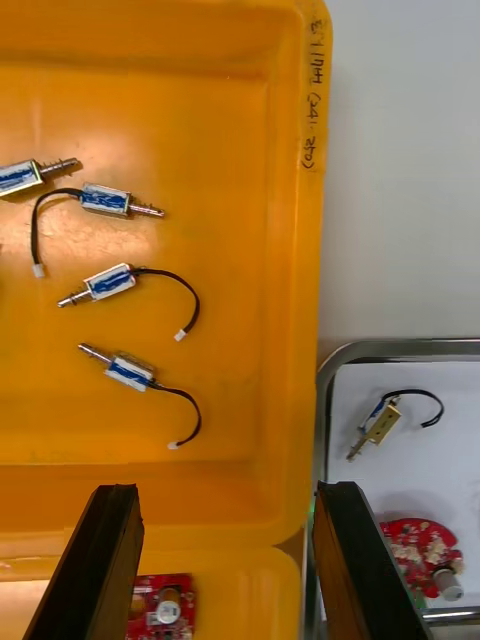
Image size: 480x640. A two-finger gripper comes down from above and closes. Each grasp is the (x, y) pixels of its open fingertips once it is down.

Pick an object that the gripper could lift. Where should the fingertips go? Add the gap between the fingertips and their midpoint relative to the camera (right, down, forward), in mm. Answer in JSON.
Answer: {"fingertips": [[100, 230], [105, 172]], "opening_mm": 38, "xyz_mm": [-84, -71, 257]}

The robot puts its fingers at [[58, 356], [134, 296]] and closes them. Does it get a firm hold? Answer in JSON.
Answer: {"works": false, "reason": "slips"}

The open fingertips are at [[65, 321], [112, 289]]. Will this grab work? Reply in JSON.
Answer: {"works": false, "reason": "misses"}

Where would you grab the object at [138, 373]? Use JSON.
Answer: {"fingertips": [[126, 401], [172, 363]]}

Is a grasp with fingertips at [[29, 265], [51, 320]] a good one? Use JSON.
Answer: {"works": false, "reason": "misses"}

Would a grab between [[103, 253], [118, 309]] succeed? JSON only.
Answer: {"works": true}

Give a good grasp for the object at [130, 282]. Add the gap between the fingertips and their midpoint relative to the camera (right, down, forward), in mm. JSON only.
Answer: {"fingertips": [[102, 254], [123, 308]], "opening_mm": 38, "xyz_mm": [-79, -19, 263]}

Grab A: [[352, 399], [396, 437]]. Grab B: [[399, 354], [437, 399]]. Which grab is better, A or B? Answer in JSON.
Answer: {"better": "A", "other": "misses"}

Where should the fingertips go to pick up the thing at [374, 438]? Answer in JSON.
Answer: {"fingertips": [[350, 413], [387, 438]]}

